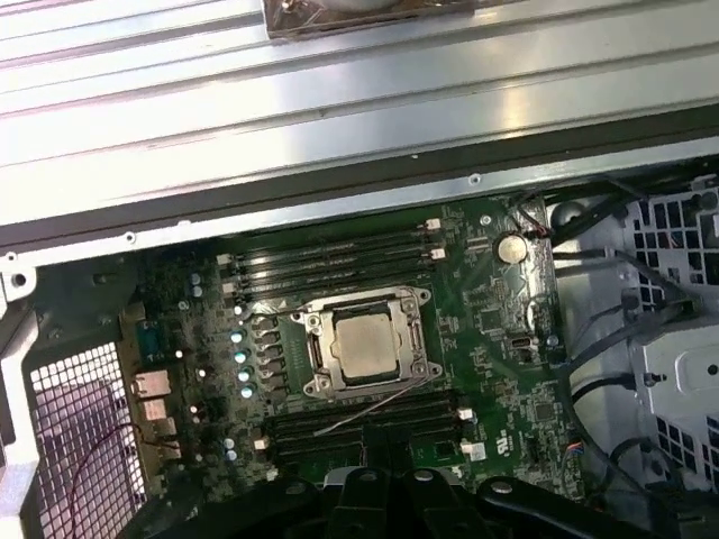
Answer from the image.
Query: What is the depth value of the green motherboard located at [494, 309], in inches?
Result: About 12.7in.
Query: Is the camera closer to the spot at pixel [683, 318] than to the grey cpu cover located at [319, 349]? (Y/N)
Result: Y.
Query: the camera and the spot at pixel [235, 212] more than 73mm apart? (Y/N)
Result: Y.
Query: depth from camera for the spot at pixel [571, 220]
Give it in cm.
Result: About 32.7cm.
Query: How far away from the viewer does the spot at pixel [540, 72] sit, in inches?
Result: About 13.3in.
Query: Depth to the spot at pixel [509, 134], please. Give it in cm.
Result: About 34.3cm.
